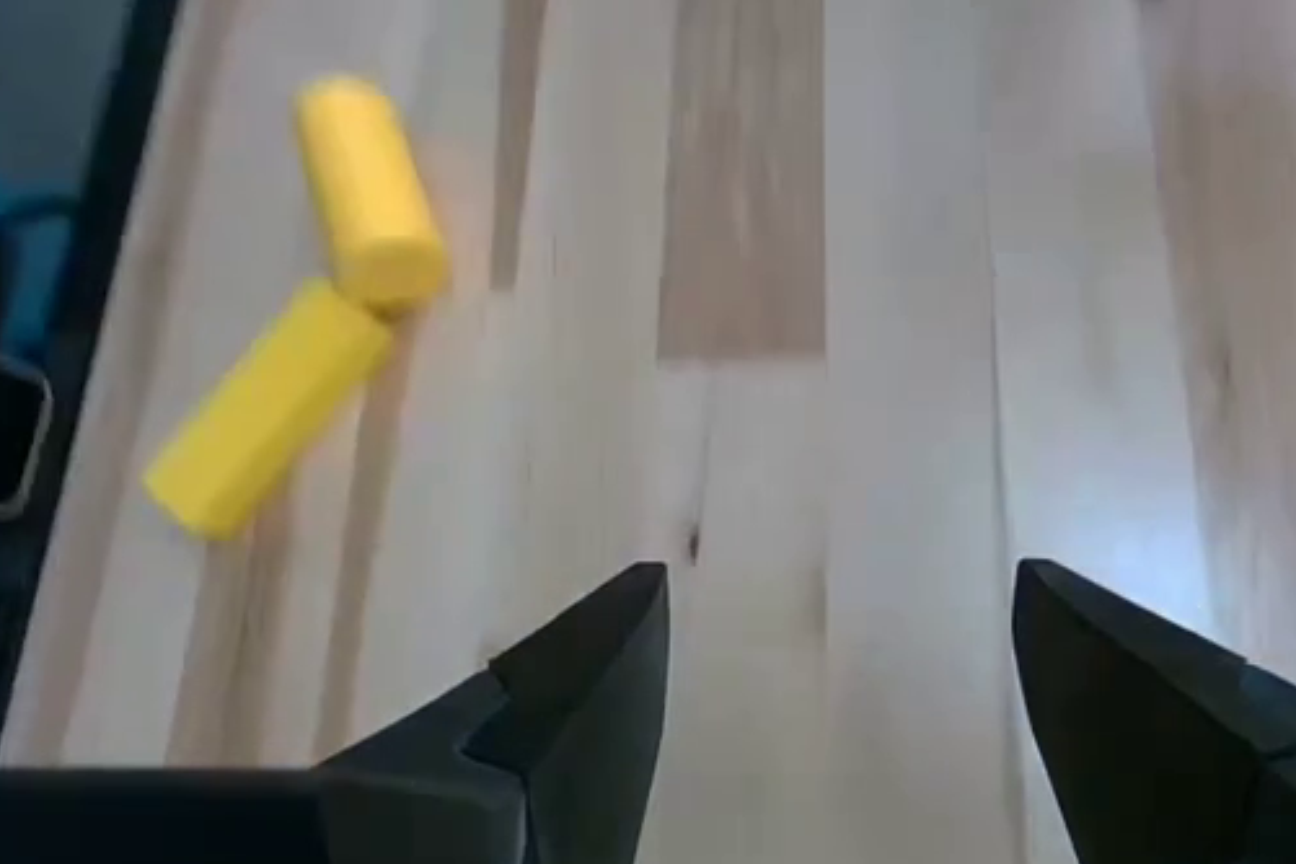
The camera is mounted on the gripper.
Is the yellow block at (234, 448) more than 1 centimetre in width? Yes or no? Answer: Yes.
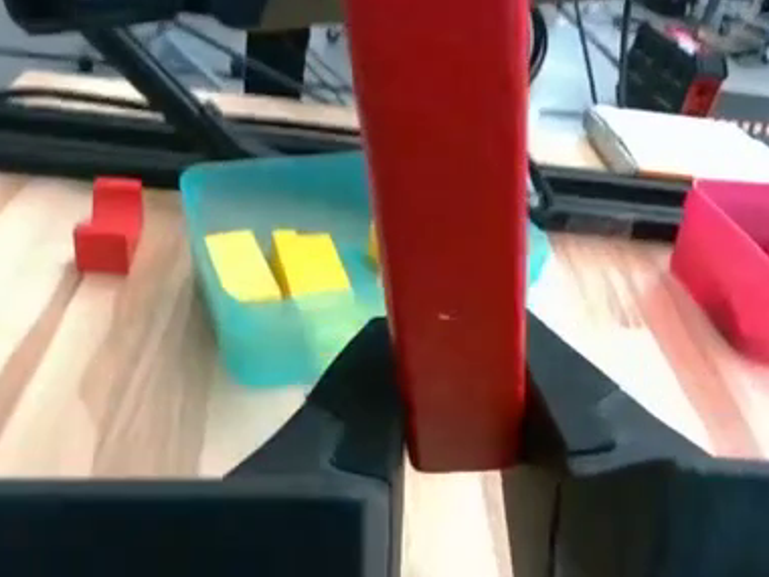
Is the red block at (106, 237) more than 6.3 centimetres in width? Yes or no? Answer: No.
